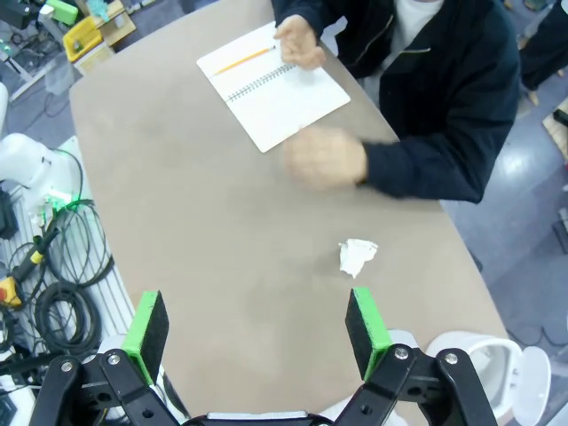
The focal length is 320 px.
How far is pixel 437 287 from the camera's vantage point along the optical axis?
52.5 centimetres

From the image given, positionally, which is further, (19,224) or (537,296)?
(537,296)

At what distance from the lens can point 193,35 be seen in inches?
26.15

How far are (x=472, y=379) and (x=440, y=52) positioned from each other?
23.47 inches

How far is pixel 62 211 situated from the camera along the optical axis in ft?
2.348

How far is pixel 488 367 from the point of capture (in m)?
0.450

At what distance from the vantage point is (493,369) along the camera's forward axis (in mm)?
428

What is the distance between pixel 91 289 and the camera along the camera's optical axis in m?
0.698

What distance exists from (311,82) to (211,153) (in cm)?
24.7

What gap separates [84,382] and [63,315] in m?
0.806

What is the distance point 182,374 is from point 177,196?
0.329 m

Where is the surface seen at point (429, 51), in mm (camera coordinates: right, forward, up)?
(273, 506, 319)

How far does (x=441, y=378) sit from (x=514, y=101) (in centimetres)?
55.3

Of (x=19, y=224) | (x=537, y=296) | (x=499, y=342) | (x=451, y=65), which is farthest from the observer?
(x=537, y=296)

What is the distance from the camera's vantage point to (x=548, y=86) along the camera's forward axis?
156.4 cm

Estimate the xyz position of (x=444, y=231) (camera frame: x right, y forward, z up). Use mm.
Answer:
(294, 545, -18)

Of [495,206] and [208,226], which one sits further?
[495,206]

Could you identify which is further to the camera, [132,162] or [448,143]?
[132,162]

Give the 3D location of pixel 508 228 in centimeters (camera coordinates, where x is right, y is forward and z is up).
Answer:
(116.9, 140.8, -3.9)

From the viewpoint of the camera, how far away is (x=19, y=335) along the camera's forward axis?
0.663 metres

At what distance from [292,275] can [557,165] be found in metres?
1.951

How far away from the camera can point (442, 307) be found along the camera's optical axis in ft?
1.695

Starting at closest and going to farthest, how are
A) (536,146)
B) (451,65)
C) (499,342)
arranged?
(499,342) → (451,65) → (536,146)
